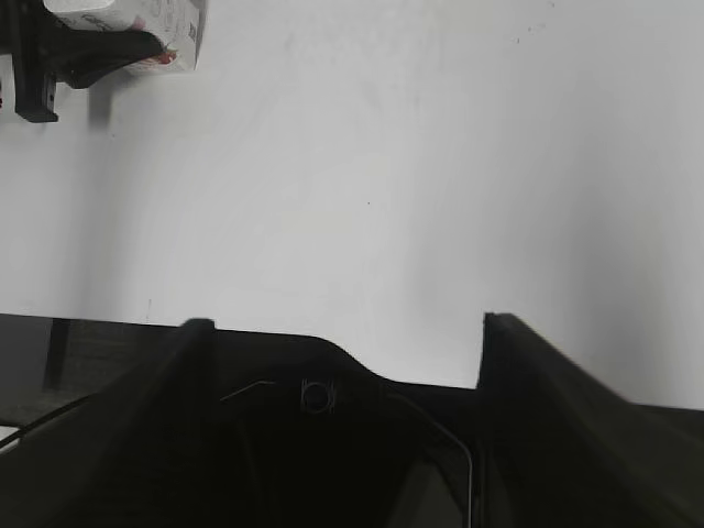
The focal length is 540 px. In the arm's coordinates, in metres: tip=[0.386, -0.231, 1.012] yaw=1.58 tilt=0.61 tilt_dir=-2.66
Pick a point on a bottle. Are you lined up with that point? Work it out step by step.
Bottle: pixel (165, 21)
Going straight down, the gripper lands at: (453, 322)
Error right in the image ≈ -0.177 m
Error up in the image ≈ 0.197 m
Image right, in the arm's axes = (cos(yaw), sin(yaw)) = (cos(1.58), sin(1.58)) = (-0.009, 1.000)
Image up, in the arm's axes = (-sin(yaw), cos(yaw)) = (-1.000, -0.009)
Move = error right · image right + error up · image up = -0.177 · (-0.009, 1.000) + 0.197 · (-1.000, -0.009) = (-0.195, -0.179) m
Goal = tip + move = (0.386, -0.231) + (-0.195, -0.179) = (0.191, -0.410) m
Length of the move = √((-0.195)² + (-0.179)²) = 0.265 m
Lined up (within 0.02 m)? 0.265 ≥ 0.02, so no
